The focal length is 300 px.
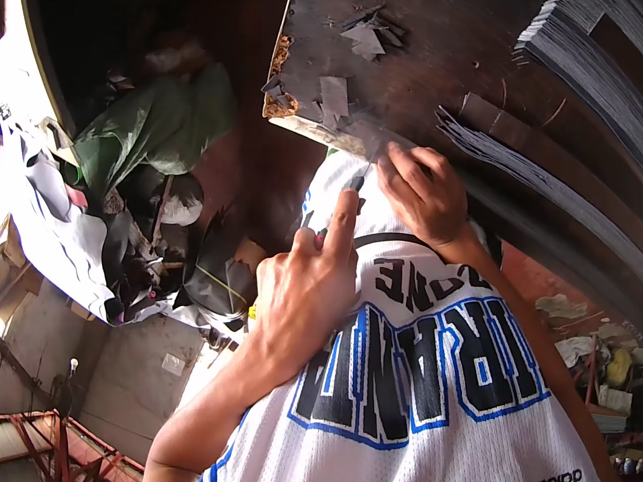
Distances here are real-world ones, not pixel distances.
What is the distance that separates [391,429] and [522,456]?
0.287 ft

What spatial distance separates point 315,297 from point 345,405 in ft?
0.269

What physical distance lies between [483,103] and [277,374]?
307mm

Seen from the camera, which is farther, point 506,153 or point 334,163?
point 334,163

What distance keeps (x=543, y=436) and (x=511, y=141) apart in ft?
0.867

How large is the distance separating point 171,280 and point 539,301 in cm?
300.7

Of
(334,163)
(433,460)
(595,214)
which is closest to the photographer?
(433,460)

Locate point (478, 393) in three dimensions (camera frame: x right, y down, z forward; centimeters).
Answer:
(9.6, 9.4, 15.0)

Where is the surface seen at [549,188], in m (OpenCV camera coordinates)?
(0.251, -0.061, 0.261)

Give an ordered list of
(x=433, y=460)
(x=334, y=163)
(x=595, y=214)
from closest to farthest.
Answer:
1. (x=433, y=460)
2. (x=595, y=214)
3. (x=334, y=163)

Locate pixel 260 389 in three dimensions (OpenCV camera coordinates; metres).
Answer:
(-0.053, 0.123, 0.227)

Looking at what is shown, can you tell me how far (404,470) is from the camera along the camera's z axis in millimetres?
118

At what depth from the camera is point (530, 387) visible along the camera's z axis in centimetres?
14.7

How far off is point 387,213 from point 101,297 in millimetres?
1631

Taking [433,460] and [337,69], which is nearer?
[433,460]

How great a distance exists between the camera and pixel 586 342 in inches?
70.10

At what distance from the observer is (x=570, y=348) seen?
1.968 m

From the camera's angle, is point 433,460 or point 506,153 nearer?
point 433,460

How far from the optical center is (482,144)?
0.857ft

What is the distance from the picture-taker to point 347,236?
235 millimetres

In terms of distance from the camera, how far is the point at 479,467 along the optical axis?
0.366 feet

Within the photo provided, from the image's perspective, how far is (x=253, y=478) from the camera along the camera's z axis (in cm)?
14.1

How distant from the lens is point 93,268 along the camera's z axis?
1.220 metres
